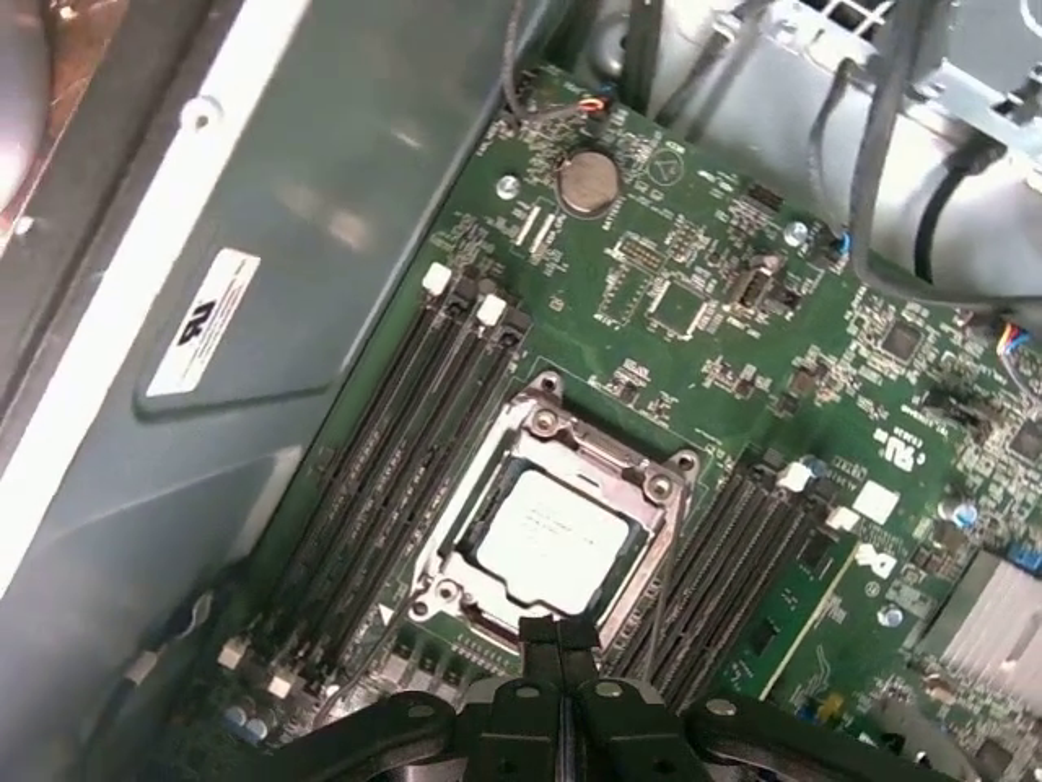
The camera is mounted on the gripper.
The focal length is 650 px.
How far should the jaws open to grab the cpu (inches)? 1.7 inches
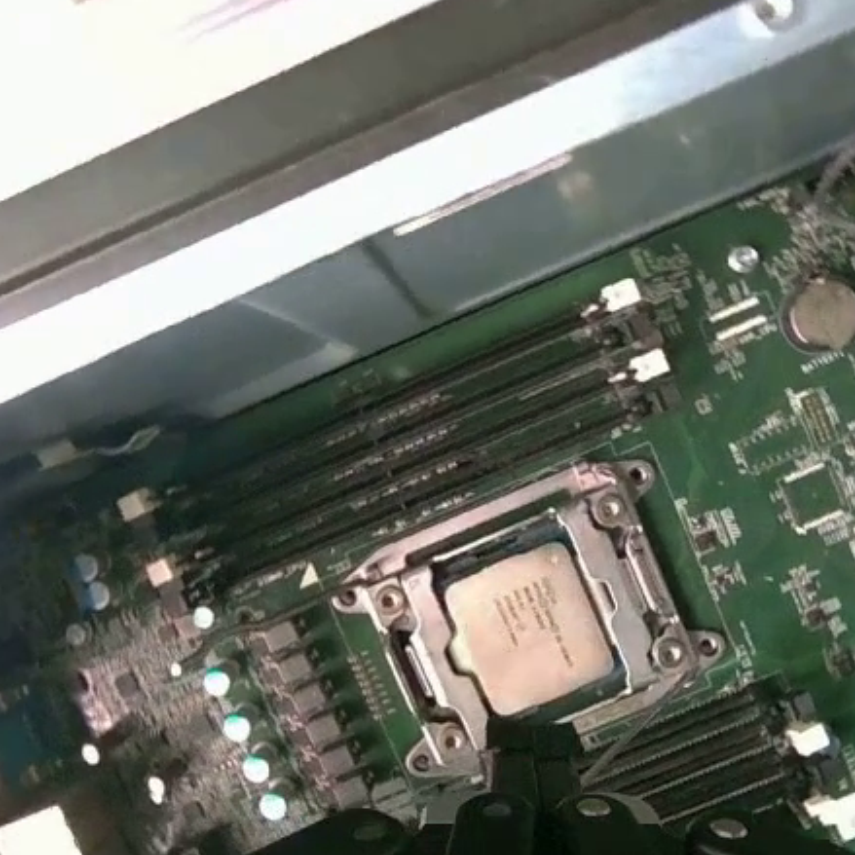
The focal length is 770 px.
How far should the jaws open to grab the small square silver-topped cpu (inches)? 1.7 inches
